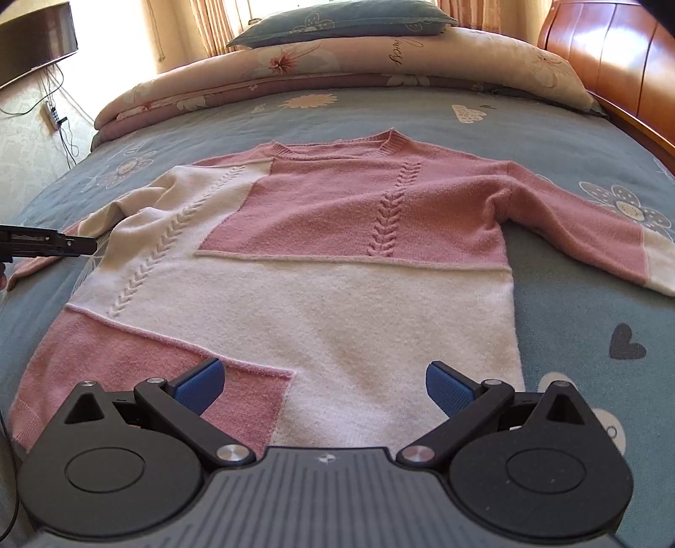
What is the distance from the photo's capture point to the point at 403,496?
0.045 meters

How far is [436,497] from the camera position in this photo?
44mm

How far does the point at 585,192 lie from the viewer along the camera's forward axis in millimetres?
296

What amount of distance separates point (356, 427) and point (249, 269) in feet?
0.521

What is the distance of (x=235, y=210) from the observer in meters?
0.340

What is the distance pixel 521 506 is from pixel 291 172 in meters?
0.403

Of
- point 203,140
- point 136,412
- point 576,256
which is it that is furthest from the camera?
point 203,140

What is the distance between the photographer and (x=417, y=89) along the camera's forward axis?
69.3cm

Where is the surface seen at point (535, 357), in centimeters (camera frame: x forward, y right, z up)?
(16.9, 13.6, -4.4)

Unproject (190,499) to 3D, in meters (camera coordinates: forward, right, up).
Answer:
(0.042, -0.024, -0.037)

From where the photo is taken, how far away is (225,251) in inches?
11.05

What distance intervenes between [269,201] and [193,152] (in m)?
0.326

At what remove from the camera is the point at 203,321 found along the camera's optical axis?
22.5 cm

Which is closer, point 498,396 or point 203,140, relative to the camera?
point 498,396

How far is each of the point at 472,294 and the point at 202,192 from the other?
0.350 meters

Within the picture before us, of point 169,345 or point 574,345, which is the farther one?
point 169,345

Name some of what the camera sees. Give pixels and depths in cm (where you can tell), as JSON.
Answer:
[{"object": "blue bedspread", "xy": [570, 295], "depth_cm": 19.3}, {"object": "wooden headboard", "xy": [612, 63]}, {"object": "pink-and-white knitted sweater", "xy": [321, 270], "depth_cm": 24.4}, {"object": "folded quilt", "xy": [338, 72], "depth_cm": 73.4}]

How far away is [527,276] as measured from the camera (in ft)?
0.697
